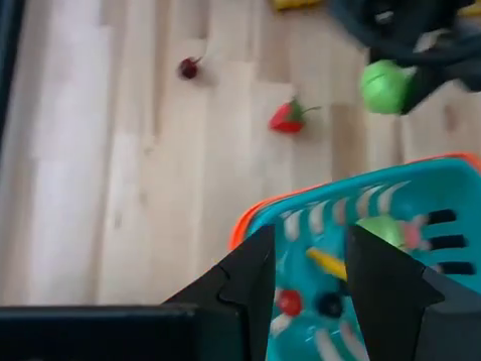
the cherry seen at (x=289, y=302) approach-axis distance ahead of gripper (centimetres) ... 15.2
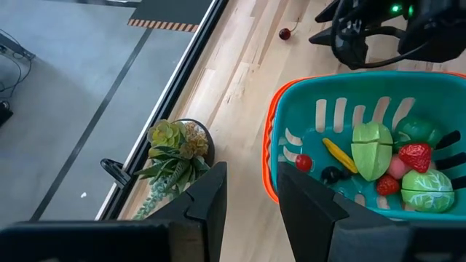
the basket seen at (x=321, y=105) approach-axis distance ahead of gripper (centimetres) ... 23.5
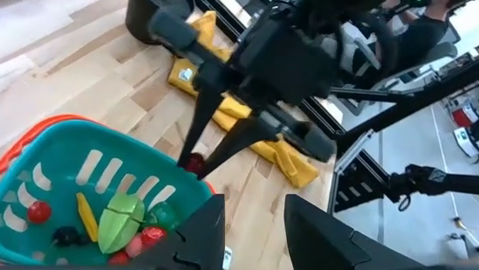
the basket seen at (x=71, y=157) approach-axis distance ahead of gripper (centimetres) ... 23.3
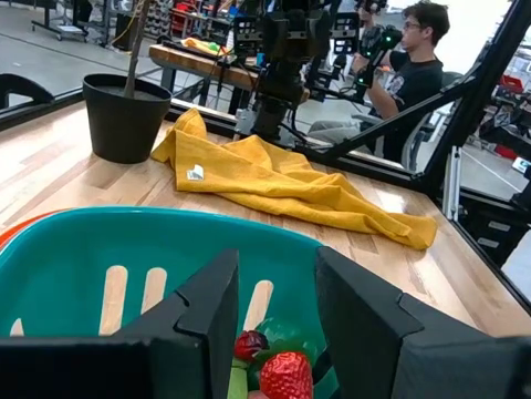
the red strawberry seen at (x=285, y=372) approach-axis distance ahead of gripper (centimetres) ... 6.2
